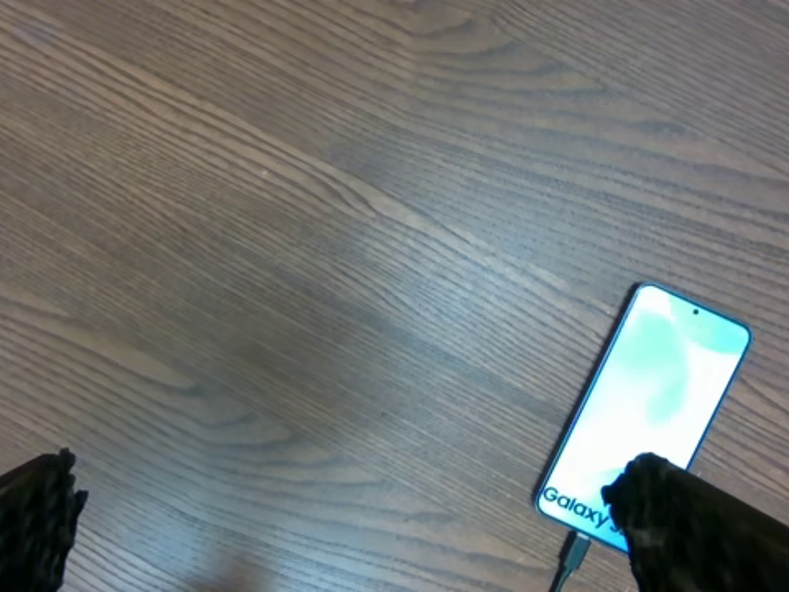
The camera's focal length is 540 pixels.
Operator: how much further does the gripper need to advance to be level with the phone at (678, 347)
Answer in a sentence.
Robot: Depth-wise, along the approach, the phone at (678, 347) lies in front of the fingers by 208 mm.
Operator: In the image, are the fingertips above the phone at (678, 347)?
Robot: No.
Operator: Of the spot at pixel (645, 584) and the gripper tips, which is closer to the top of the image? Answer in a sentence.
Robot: The gripper tips are nearer the top of the image than the spot at pixel (645, 584).
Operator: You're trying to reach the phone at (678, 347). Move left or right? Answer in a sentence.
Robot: To reach the phone at (678, 347), the hand has to go right.
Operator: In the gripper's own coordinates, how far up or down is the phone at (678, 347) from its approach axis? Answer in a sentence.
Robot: The TCP, moving up or down in the gripper's own frame to center on the phone at (678, 347), needs to go 98 mm down.
